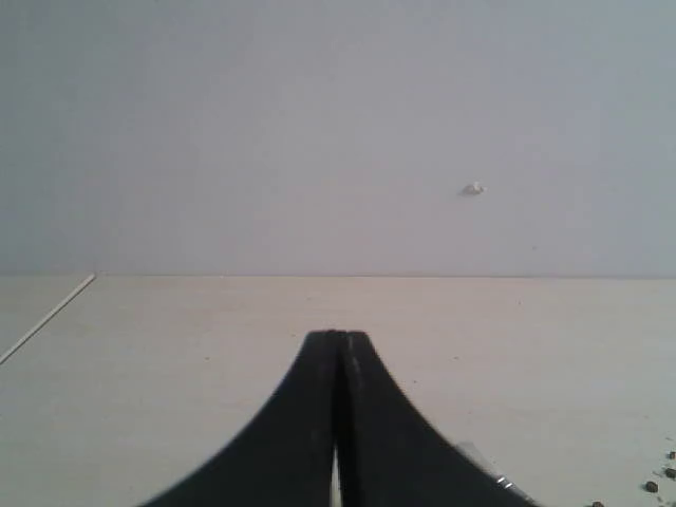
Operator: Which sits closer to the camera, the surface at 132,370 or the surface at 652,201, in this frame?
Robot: the surface at 132,370
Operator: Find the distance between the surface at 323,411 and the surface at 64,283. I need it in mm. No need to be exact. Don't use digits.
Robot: seven hundred sixteen millimetres
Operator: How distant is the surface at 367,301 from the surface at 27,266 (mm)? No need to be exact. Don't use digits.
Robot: four hundred sixty-eight millimetres
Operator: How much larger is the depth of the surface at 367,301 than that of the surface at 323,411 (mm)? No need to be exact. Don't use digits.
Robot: five hundred fifty-six millimetres
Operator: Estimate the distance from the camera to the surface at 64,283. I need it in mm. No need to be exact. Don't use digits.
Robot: seven hundred millimetres
